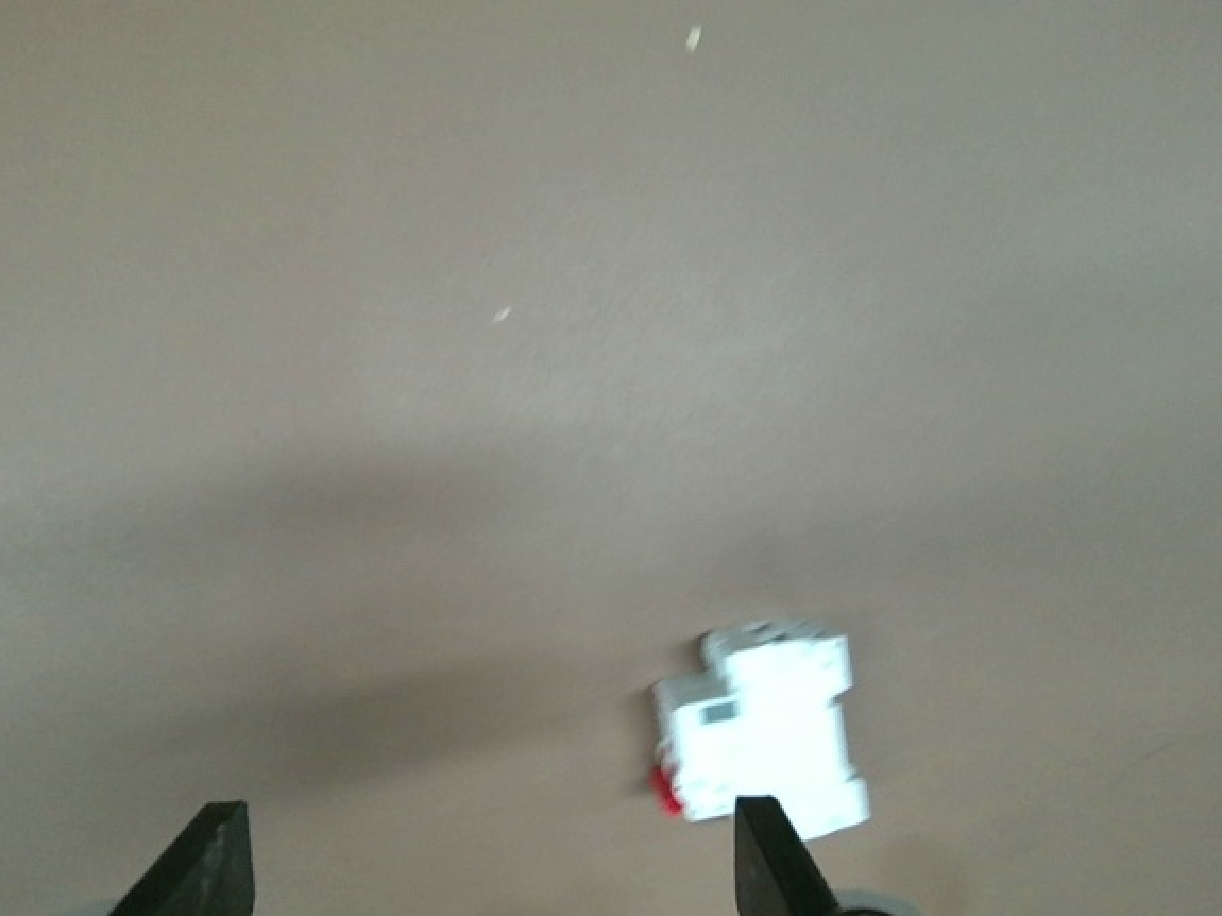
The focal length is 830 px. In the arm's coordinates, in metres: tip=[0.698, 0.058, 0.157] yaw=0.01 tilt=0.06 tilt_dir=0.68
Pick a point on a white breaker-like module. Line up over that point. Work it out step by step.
White breaker-like module: at (761, 723)
Going straight down, the gripper lands at: (496, 632)
Error right in the picture ≈ 0.098 m
Error up in the picture ≈ -0.030 m
Picture right, in the arm's axes = (cos(yaw), sin(yaw)) = (cos(0.01), sin(0.01)) = (1.000, 0.010)
Picture up, in the arm's axes = (-sin(yaw), cos(yaw)) = (-0.010, 1.000)
Move = error right × picture right + error up × picture up = 0.098 × (1.000, 0.010) + (-0.030) × (-0.010, 1.000) = (0.098, -0.029) m
Target = tip + move = (0.698, 0.058) + (0.098, -0.029) = (0.796, 0.029) m
Length of the move = √(0.098² + (-0.029)²) = 0.102 m
Lined up already (within 0.02 m)? 0.102 ≥ 0.02, so no
